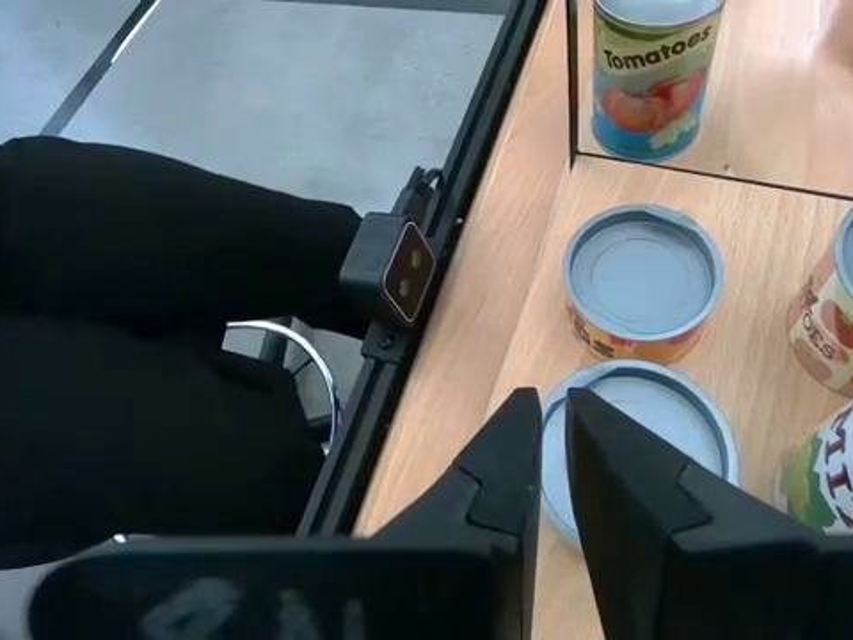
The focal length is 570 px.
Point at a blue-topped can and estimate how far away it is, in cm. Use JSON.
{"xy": [654, 34], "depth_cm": 27.3}
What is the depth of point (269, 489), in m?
0.508
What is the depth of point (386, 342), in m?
0.318
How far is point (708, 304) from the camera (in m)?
0.224
